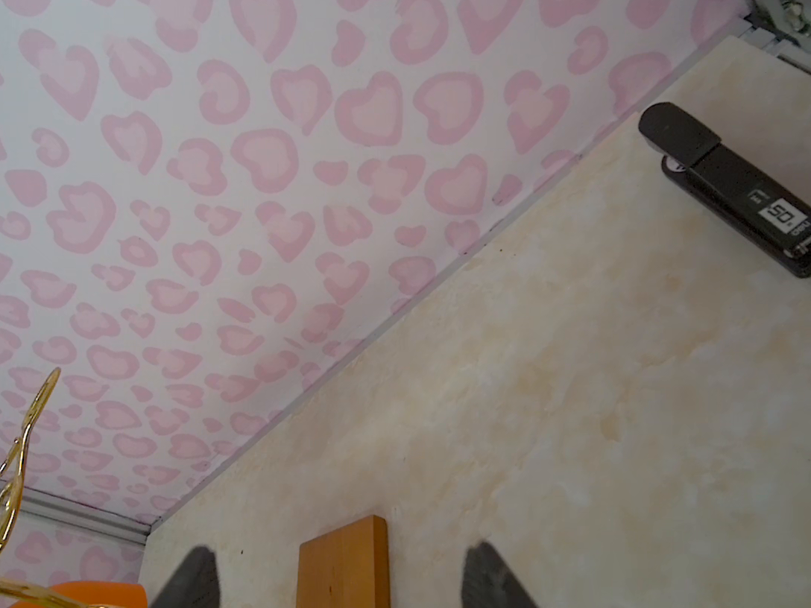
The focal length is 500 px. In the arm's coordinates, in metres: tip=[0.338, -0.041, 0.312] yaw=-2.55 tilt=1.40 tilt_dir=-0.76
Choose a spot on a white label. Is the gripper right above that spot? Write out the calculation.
White label: pixel (783, 216)
Where the gripper would land: below the image
Gap right in the image: about 0.119 m
Gap up in the image: about 0.217 m
Image right, in the arm's axes = (cos(yaw), sin(yaw)) = (cos(-2.55), sin(-2.55)) = (-0.830, -0.558)
Image up, in the arm's axes = (-sin(yaw), cos(yaw)) = (0.558, -0.830)
Move = gap right * image right + gap up * image up = 0.119 * (-0.830, -0.558) + 0.217 * (0.558, -0.830) = (0.022, -0.247) m
New position = tip + move = (0.338, -0.041) + (0.022, -0.247) = (0.360, -0.288) m
Length of the move = sqrt(0.022^2 + (-0.247)^2) = 0.248 m
Lined up (within 0.02 m)? 0.248 >= 0.02, so no
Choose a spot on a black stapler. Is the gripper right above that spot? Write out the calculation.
Black stapler: pixel (723, 180)
Where the gripper would land: below the image
Gap right in the image: about 0.110 m
Gap up in the image: about 0.257 m
Image right, in the arm's axes = (cos(yaw), sin(yaw)) = (cos(-2.55), sin(-2.55)) = (-0.830, -0.558)
Image up, in the arm's axes = (-sin(yaw), cos(yaw)) = (0.558, -0.830)
Move = gap right * image right + gap up * image up = 0.110 * (-0.830, -0.558) + 0.257 * (0.558, -0.830) = (0.052, -0.275) m
New position = tip + move = (0.338, -0.041) + (0.052, -0.275) = (0.390, -0.316) m
Length of the move = sqrt(0.052^2 + (-0.275)^2) = 0.280 m
Lined up (within 0.02 m)? 0.280 >= 0.02, so no
